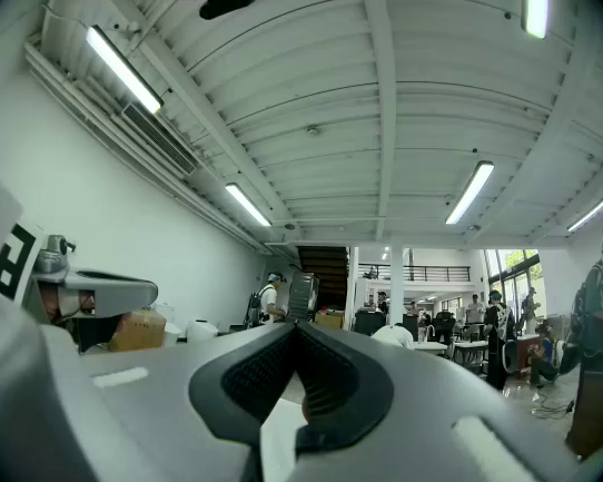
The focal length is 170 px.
pixel (223, 288) distance from lens (metres): 3.5
pixel (288, 237) depth (metres): 3.9
farther of pixel (365, 127) and pixel (385, 190): pixel (385, 190)
pixel (210, 313)/pixel (175, 141) closer to camera: pixel (175, 141)
